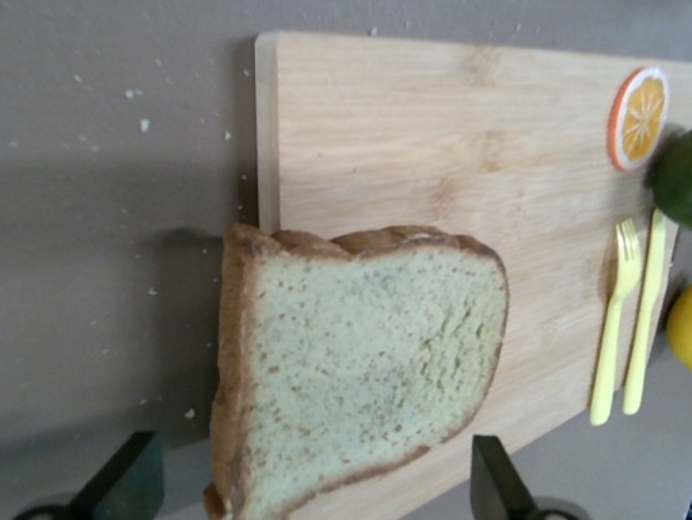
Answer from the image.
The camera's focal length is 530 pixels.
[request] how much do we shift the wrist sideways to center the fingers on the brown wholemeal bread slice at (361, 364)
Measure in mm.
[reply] right: 13 mm
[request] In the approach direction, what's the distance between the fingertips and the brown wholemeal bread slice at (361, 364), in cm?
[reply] 4.4 cm
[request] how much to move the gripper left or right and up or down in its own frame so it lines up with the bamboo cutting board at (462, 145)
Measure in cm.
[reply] right: 5.8 cm; up: 10.0 cm
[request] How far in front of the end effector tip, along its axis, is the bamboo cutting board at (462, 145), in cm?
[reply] 7.8 cm
